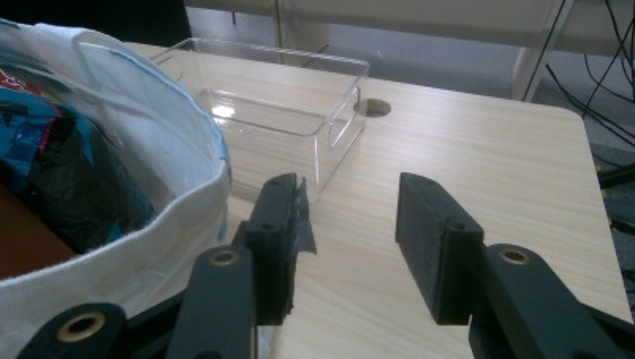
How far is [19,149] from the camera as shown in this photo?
6.01 inches

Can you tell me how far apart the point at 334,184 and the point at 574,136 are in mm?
287

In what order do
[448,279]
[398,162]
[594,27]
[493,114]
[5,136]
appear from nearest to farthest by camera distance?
[448,279]
[5,136]
[398,162]
[493,114]
[594,27]

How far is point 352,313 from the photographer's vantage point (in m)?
0.25

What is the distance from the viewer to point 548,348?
0.05 m

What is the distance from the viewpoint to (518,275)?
0.06 m

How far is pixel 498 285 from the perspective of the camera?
6.2 cm

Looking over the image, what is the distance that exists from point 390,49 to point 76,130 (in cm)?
217.9

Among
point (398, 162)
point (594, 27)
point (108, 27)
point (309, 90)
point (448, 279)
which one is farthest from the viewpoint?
point (108, 27)

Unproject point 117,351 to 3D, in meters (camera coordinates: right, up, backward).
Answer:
(-0.030, -0.026, -0.052)

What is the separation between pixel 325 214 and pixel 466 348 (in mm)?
154

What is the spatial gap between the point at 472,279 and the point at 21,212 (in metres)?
0.20

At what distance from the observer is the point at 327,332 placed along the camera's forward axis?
0.24 meters

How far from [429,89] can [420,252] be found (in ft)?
1.48

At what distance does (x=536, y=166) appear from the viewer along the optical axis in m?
0.36

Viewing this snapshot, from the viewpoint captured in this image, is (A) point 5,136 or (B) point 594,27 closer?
(A) point 5,136

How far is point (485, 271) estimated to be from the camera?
68 millimetres

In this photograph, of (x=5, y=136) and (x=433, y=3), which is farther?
(x=433, y=3)

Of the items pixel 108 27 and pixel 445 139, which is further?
pixel 108 27

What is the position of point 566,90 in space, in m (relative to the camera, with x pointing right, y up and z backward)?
(1.200, 0.429, -1.652)

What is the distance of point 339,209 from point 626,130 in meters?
1.73

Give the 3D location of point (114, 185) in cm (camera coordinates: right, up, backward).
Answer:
(-11.5, -0.4, -19.4)

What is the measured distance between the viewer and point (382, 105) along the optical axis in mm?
466
